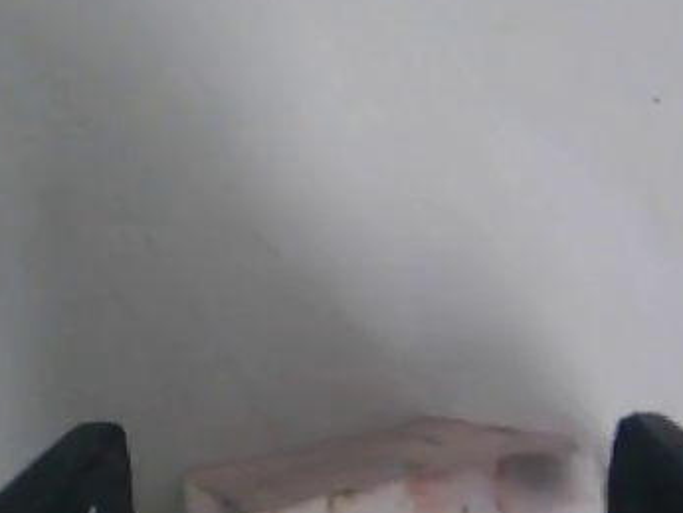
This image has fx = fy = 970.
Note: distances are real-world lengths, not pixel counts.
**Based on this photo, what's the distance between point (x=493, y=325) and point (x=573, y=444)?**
5.7 centimeters.

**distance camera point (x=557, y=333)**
19.2 centimeters.

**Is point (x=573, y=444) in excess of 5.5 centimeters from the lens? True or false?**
True.

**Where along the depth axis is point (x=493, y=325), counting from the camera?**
18.8 centimeters.

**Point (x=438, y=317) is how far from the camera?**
18.4 centimeters.

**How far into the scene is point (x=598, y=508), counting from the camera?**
13.1 centimeters.

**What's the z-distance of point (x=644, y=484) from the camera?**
10.6 centimeters.

